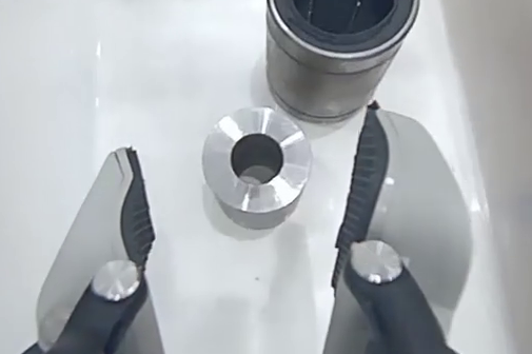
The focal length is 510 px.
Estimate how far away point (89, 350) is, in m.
0.076
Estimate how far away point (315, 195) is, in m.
0.220
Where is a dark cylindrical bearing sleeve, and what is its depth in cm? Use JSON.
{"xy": [340, 38], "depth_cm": 16.3}
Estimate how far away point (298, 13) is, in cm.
16.5
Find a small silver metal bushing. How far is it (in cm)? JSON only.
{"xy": [256, 185], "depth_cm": 17.2}
